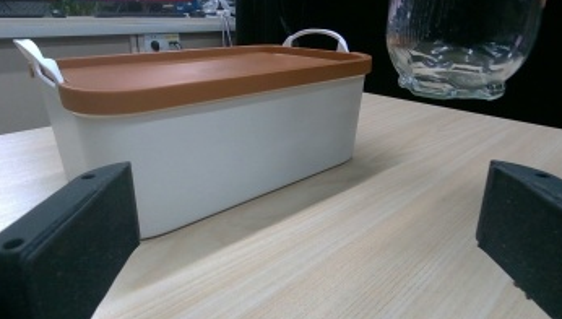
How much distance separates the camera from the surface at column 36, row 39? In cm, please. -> Depth: 131.5 centimeters.
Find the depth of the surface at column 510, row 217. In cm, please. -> Somewhere near 7.6 centimeters.
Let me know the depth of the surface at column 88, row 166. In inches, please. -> Looks like 8.0 inches.
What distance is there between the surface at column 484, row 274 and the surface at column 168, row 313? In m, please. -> ~0.175 meters
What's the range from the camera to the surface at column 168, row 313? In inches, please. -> Roughly 6.9 inches.
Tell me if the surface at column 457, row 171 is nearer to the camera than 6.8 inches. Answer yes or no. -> no
